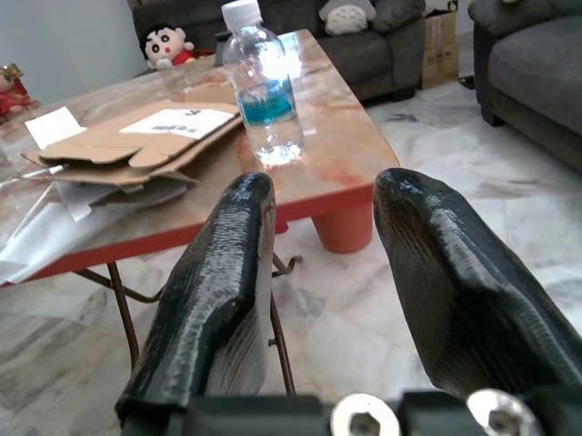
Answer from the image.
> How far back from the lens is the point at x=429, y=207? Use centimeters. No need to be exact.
7 cm
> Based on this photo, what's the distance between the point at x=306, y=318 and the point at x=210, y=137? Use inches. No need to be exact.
33 in
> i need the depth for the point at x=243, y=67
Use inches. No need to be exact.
12 in
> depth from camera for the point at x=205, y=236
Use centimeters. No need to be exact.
6 cm
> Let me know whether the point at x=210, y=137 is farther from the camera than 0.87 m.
No
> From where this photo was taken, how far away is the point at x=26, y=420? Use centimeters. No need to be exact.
104 cm
